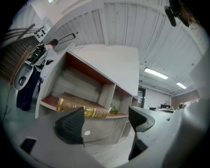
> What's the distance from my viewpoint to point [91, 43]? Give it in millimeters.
1580 mm from the camera.
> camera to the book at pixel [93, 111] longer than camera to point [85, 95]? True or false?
False
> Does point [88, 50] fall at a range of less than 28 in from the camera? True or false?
False
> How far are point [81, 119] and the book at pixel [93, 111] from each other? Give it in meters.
Around 0.121 m.
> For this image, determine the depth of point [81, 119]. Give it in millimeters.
70 mm from the camera.
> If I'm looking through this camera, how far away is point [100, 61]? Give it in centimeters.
113.8 cm.
